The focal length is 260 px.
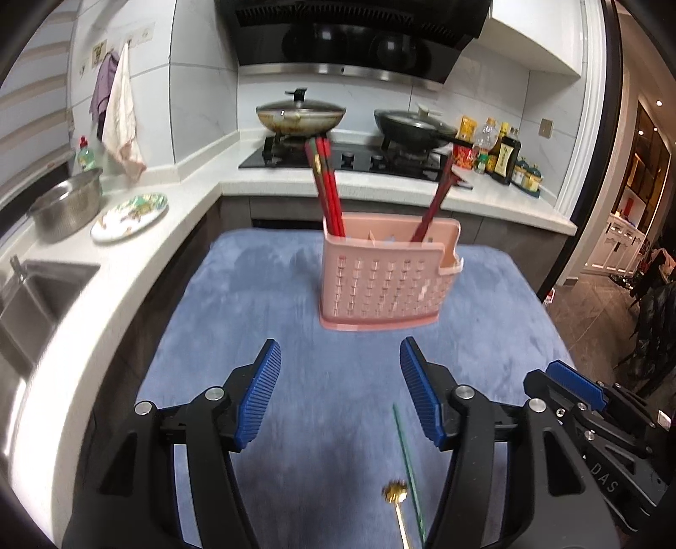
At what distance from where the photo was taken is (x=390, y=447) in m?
0.238

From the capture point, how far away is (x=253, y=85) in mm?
893

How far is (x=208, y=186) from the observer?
1.930ft

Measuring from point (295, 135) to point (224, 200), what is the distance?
1.129 ft

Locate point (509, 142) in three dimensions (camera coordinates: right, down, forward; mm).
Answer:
(721, -555, 820)

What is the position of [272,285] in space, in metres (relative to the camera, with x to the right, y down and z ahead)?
(-0.109, 0.019, 0.416)

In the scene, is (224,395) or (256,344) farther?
(256,344)

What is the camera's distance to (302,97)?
2.386ft

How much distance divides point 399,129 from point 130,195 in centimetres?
87.4

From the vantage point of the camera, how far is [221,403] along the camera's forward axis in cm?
7.1

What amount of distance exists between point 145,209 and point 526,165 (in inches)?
57.18

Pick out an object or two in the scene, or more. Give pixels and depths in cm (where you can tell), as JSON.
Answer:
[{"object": "thin green chopstick", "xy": [406, 456], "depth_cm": 22.8}, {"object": "lidded wok", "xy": [300, 114], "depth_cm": 68.3}, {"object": "blue cloth", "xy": [262, 304], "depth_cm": 38.3}, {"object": "steel bowl", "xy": [68, 207]}, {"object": "gold spoon", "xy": [395, 492], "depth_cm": 18.9}, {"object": "pan", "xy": [412, 127], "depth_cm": 73.5}]

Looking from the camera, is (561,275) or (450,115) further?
(561,275)

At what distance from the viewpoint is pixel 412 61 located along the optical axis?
761mm

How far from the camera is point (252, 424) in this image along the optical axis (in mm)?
74

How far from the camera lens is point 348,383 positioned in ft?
0.985

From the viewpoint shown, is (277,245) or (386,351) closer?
(386,351)

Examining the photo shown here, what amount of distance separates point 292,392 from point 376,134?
1.136 metres
